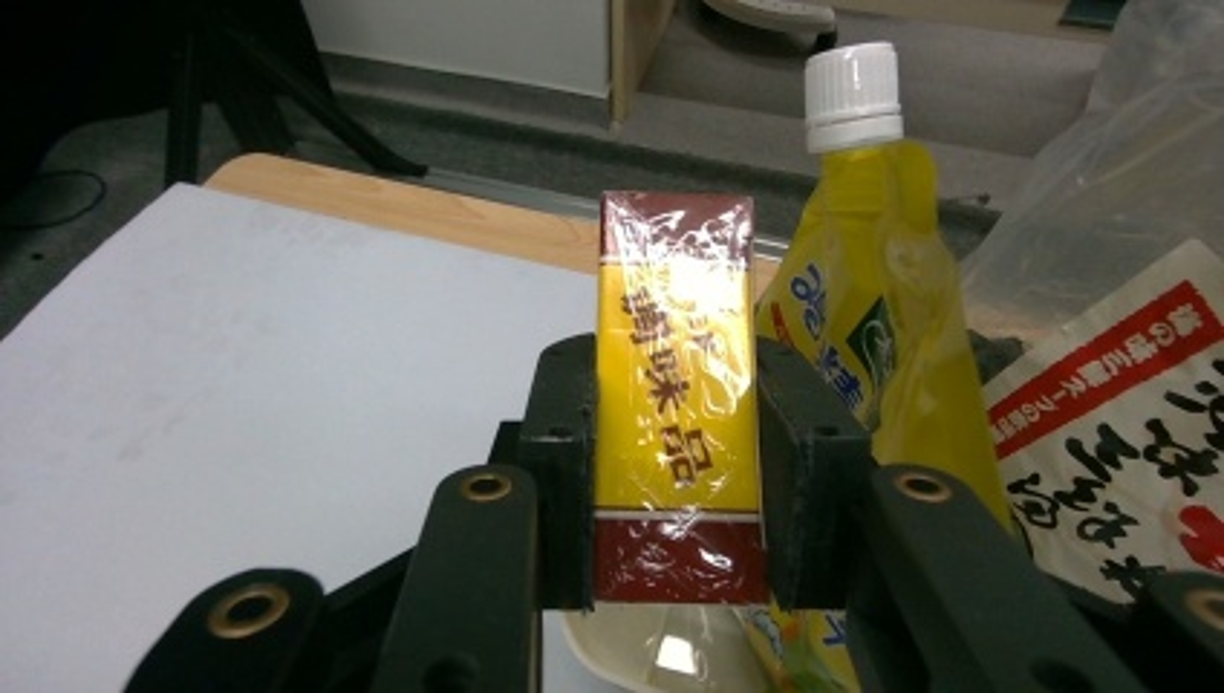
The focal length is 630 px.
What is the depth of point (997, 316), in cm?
17.5
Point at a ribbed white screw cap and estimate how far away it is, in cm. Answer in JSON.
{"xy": [855, 96], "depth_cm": 13.3}
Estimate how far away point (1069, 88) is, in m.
1.552
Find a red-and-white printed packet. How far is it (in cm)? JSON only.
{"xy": [1118, 434], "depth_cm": 15.0}
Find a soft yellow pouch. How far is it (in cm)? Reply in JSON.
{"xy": [867, 359], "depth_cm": 14.3}
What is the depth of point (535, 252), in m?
0.421
